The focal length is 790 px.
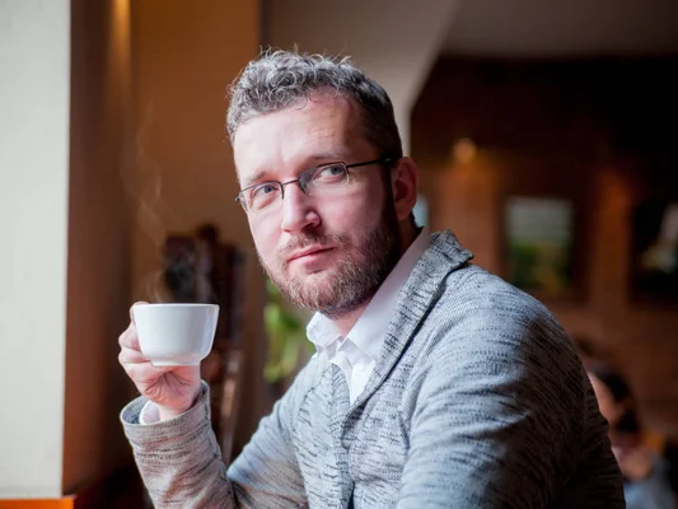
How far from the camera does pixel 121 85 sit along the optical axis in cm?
214

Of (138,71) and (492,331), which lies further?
(138,71)

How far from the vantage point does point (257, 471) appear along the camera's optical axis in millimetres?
1432

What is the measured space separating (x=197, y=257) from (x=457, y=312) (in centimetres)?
143

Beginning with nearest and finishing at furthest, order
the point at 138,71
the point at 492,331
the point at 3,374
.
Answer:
the point at 492,331, the point at 3,374, the point at 138,71

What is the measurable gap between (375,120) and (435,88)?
538cm

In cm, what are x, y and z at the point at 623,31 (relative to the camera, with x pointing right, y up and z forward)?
(210, 165, 583)

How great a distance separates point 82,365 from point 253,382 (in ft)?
4.21

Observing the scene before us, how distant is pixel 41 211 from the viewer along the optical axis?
149cm

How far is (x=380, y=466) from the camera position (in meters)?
1.04

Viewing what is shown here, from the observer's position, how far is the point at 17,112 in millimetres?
1488

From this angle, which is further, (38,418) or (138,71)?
(138,71)

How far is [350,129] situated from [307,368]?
0.46 meters

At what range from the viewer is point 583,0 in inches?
198

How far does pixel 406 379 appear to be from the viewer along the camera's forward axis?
3.41 feet

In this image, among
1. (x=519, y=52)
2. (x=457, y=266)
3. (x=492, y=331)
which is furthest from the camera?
(x=519, y=52)

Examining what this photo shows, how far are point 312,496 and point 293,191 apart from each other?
488 millimetres

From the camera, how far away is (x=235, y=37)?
2715mm

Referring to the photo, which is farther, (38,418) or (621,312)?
(621,312)

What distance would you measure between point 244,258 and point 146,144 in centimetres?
48

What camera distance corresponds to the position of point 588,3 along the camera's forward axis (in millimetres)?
5089

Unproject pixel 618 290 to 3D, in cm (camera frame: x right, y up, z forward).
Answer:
(230, -30, 650)

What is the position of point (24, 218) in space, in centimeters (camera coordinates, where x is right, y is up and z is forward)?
(-59, 7, 148)
